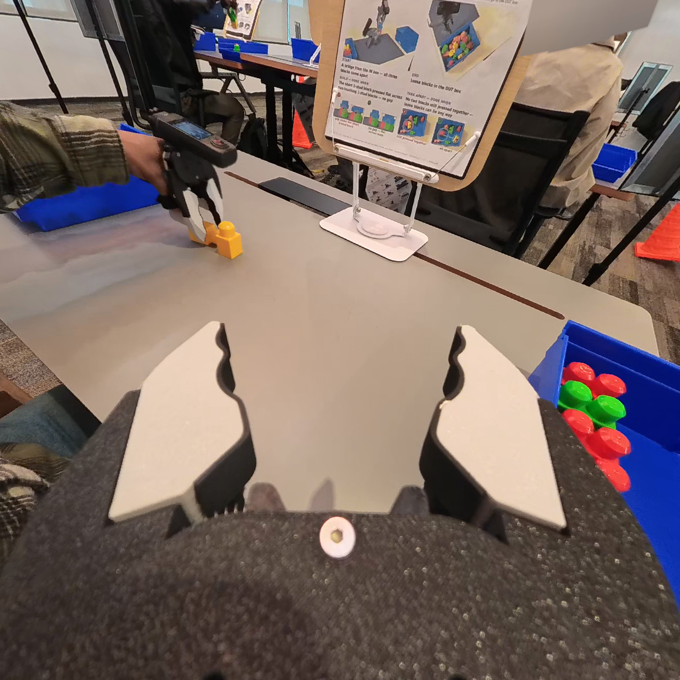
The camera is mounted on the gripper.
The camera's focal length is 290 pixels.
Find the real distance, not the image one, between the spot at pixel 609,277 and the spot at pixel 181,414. Straight-line distance, the spot at pixel 609,277 to the spot at pixel 181,414: 311.6 cm.
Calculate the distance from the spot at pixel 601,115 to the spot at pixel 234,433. The distance separating the spot at pixel 601,115 and the spot at pixel 234,433 is roughly 127.7 cm.
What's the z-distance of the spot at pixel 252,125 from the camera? In this image, the depth of the spot at pixel 252,125 is roughly 251.6 cm.
